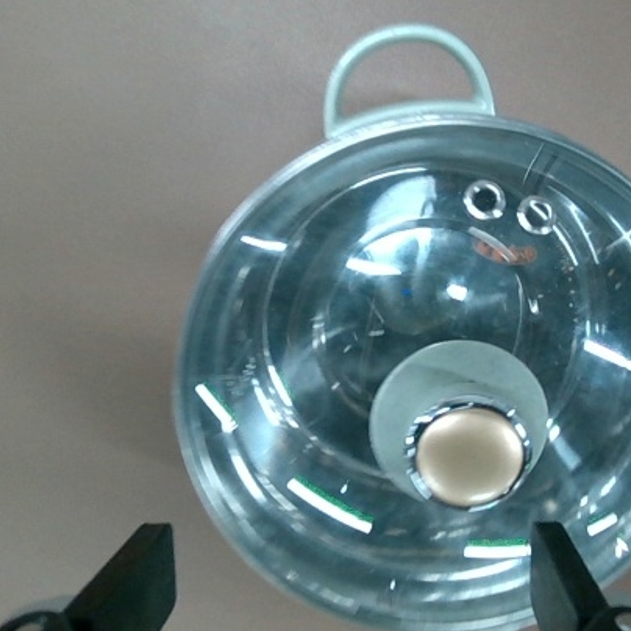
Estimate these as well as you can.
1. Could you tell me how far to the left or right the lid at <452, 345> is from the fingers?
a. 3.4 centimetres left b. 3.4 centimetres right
b
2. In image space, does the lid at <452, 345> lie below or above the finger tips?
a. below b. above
b
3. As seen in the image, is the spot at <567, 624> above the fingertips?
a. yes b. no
b
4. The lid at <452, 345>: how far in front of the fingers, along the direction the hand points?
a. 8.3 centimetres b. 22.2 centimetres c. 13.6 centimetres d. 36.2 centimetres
a
